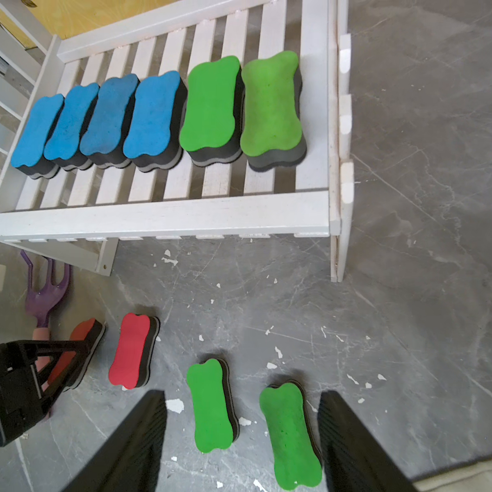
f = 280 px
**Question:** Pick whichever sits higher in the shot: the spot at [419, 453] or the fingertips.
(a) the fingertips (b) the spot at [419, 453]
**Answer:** a

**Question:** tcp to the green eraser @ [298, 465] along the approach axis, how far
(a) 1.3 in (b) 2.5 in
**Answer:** b

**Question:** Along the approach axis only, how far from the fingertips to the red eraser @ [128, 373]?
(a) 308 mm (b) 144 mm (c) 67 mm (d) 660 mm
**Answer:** b

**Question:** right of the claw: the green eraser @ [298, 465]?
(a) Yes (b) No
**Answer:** a

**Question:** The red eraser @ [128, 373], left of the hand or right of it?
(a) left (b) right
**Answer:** a

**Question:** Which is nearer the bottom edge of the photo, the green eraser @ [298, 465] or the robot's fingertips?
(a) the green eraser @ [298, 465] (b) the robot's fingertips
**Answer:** a

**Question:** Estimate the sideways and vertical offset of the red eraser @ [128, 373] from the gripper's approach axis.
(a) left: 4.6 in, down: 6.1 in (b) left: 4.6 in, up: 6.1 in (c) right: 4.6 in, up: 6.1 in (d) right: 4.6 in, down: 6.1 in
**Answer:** a

